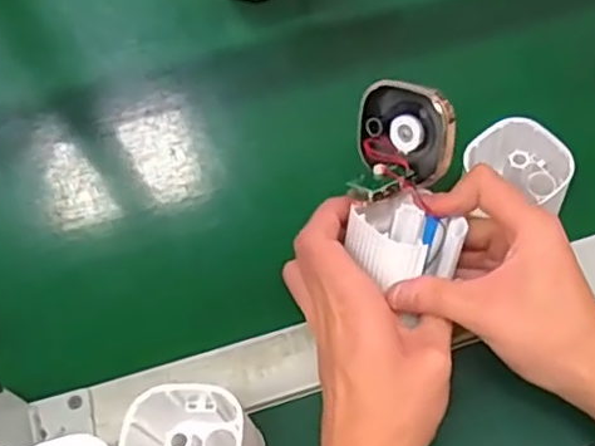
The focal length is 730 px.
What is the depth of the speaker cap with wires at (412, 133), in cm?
38.8
